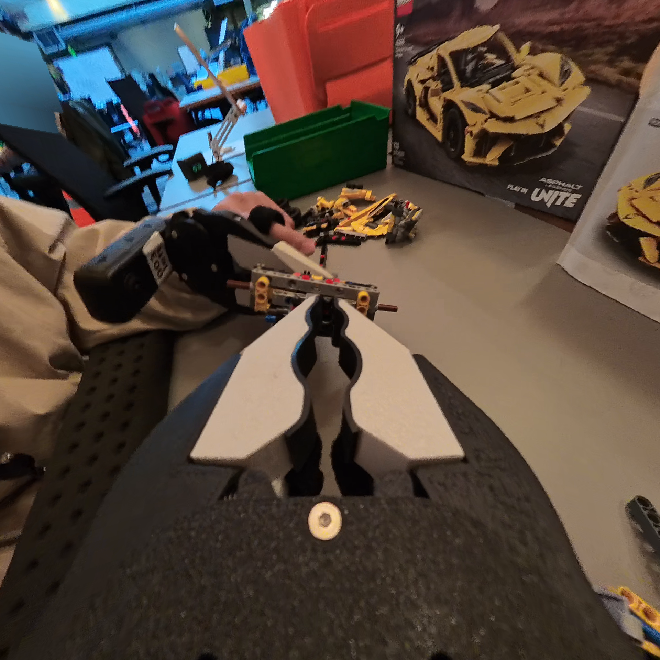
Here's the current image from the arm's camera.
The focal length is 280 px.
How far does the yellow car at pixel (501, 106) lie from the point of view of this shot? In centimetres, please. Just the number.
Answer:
36
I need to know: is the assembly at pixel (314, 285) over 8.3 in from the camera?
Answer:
no
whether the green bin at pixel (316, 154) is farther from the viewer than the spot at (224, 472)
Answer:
yes
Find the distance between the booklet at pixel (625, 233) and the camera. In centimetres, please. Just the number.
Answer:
24
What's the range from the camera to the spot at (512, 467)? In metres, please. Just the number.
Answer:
0.06
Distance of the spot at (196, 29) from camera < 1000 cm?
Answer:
yes
